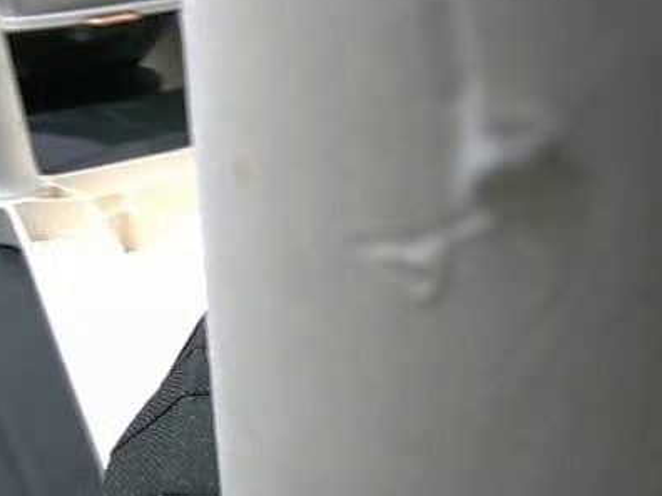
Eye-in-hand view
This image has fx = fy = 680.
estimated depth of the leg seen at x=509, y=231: 4.3 centimetres
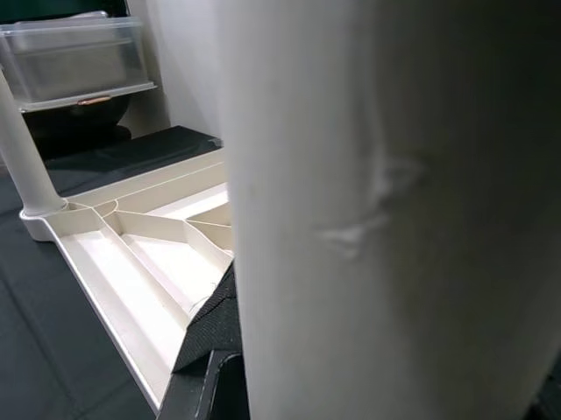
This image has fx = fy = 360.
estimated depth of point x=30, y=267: 39.1 centimetres
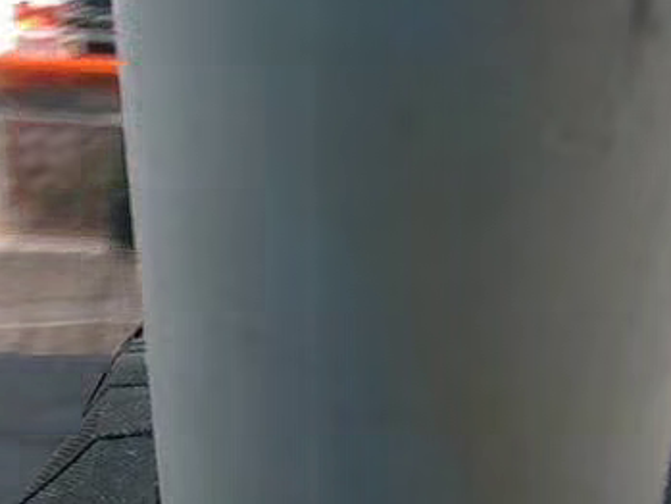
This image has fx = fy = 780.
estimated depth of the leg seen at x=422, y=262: 4.5 centimetres
